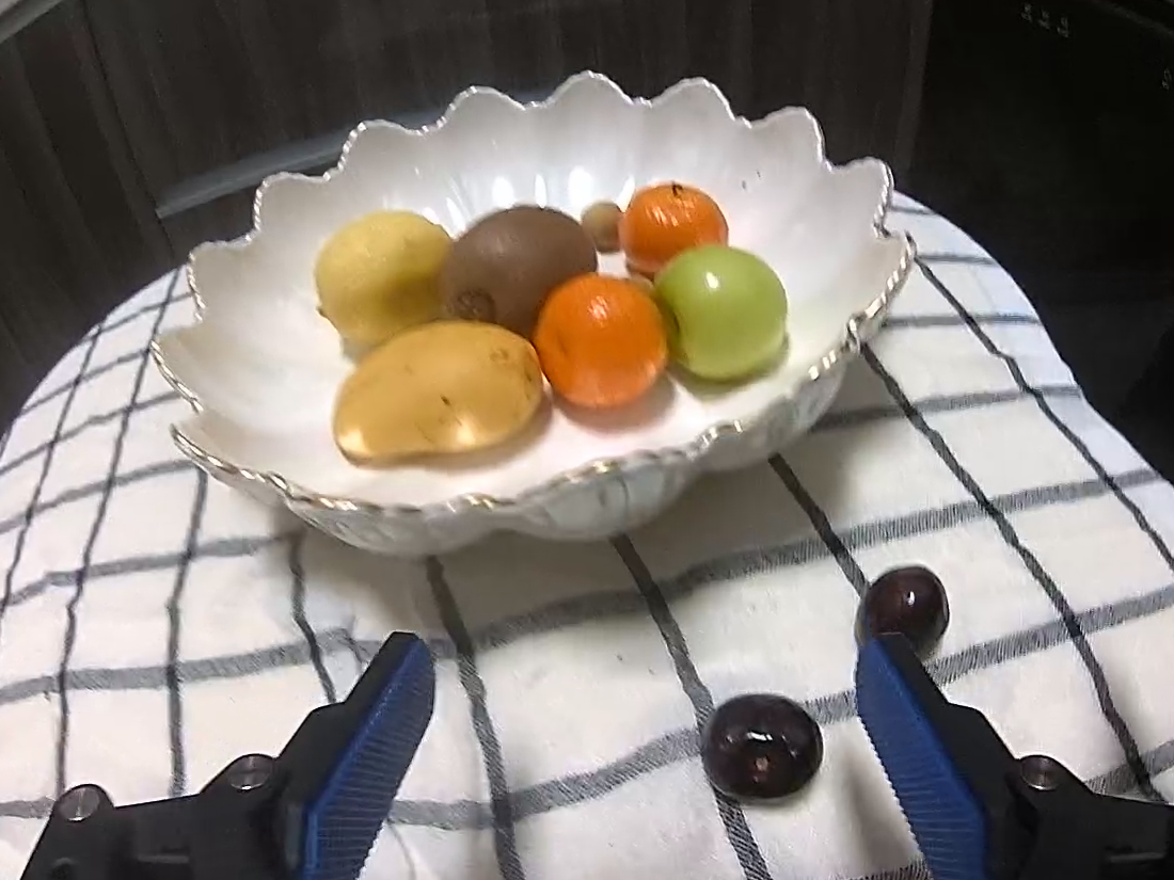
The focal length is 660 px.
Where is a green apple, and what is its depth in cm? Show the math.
Position in the image: (725, 312)
Opposite edges: (707, 245), (744, 382)
Apparent span = sqrt((744 - 707)^2 + (382 - 245)^2) = 142 px
Physical span: about 5.0 cm
Depth = focal length * physical span / apparent span = 660 * 5.0 / 142 = 23.2 cm
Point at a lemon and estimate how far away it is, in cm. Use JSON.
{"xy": [381, 277], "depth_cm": 23.3}
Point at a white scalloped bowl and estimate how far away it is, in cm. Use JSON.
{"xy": [482, 512], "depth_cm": 14.7}
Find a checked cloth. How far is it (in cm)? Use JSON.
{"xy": [546, 864], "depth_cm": 14.3}
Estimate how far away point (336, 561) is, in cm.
20.3
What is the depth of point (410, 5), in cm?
54.6
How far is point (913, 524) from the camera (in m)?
0.206
